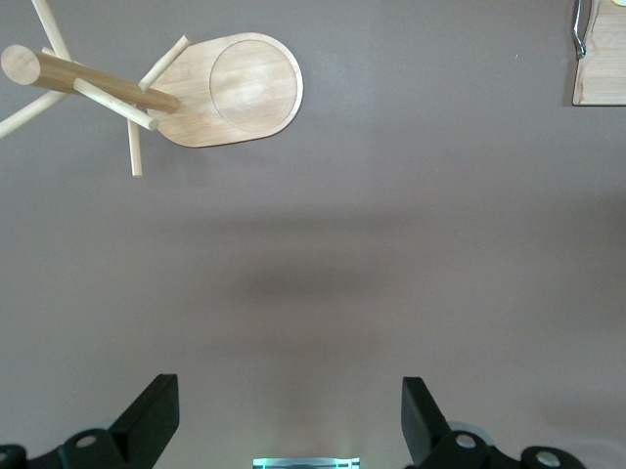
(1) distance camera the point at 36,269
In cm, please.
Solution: Approx. 57.5cm.
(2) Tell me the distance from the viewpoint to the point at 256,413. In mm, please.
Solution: Approx. 655mm.
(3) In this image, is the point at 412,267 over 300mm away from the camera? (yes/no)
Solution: Yes.
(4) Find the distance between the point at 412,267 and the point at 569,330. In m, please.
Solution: Approx. 0.299m.
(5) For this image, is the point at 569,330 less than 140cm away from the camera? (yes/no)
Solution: Yes.
